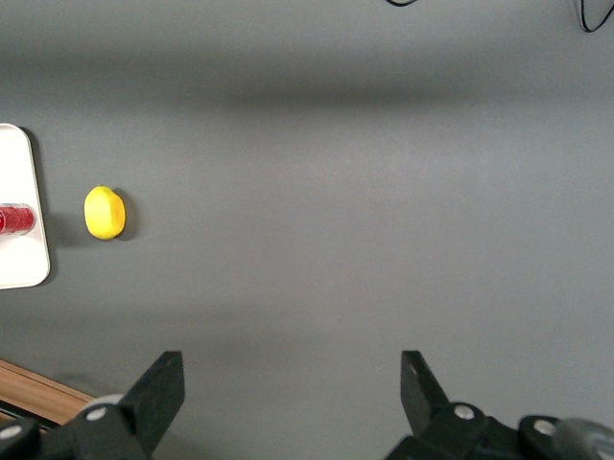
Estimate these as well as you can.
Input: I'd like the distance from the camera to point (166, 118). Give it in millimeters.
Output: ~567 mm.
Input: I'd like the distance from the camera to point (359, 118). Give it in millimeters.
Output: ~568 mm.
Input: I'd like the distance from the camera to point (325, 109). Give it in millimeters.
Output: ~566 mm.
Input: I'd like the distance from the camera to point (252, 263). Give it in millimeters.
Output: ~594 mm.
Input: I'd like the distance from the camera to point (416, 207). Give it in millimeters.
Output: ~584 mm.
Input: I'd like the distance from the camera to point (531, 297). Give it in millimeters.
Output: ~605 mm.
